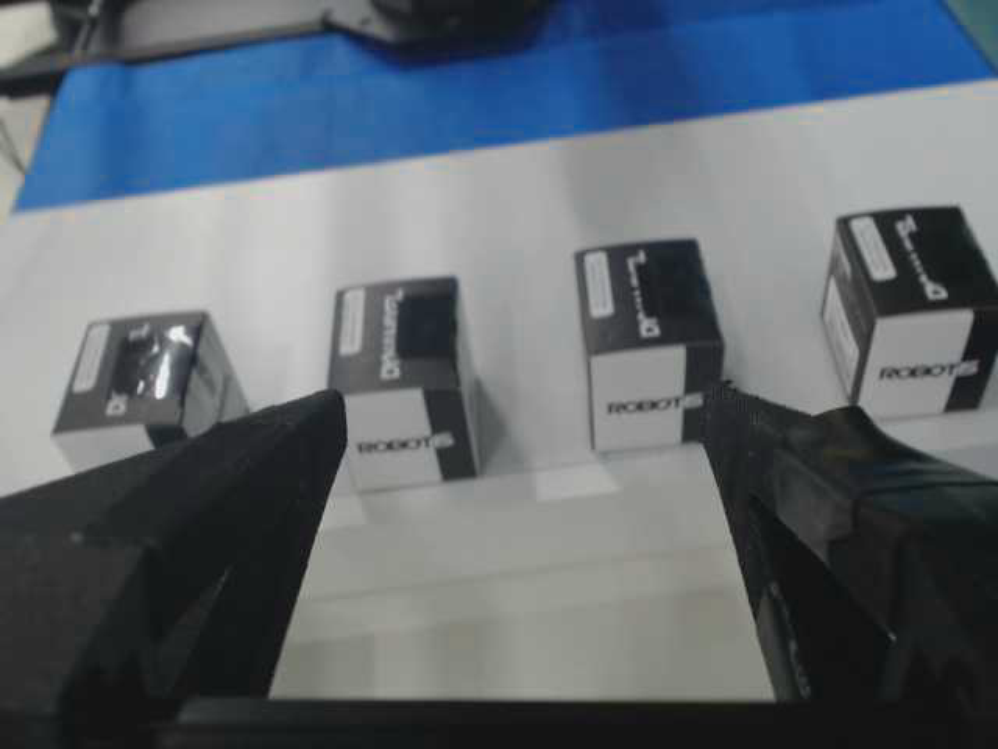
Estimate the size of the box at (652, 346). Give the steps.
Physical span ≈ 7.6 cm
Edges: (643, 244), (662, 444)
Apparent span = √((662 - 643)² + (444 - 244)²) = 201 px
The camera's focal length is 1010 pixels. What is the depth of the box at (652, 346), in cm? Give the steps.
Depth = focal length · physical span / apparent span = 1010 · 7.6 / 201 = 38.2 cm
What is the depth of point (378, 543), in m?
0.38
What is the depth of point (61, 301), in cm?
49.0
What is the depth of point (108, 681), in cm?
8.3
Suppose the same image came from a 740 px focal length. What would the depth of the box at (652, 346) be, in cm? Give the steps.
Depth = focal length · physical span / apparent span = 740 · 7.6 / 201 = 28.0 cm
